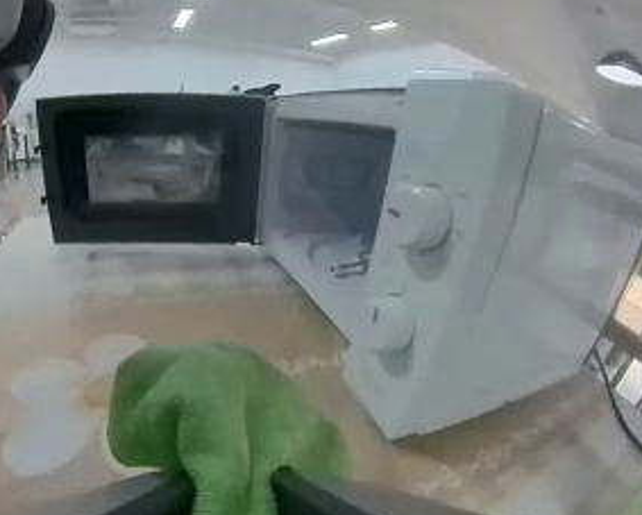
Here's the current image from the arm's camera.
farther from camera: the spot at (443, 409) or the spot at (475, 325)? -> spot at (443, 409)
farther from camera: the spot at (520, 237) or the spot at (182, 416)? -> spot at (520, 237)
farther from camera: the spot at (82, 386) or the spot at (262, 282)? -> spot at (262, 282)
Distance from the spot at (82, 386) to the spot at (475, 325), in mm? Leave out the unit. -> 306
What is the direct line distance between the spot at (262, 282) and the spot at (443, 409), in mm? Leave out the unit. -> 309
